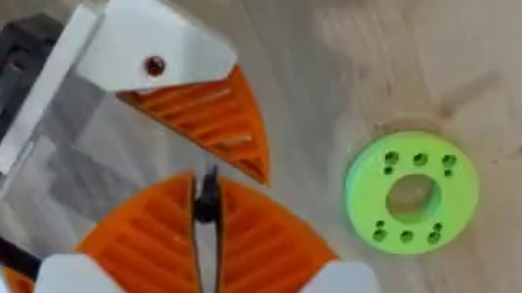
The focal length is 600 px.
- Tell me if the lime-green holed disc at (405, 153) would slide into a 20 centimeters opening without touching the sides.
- Yes.
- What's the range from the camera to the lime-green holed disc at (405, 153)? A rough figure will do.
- Approximately 40 centimeters.
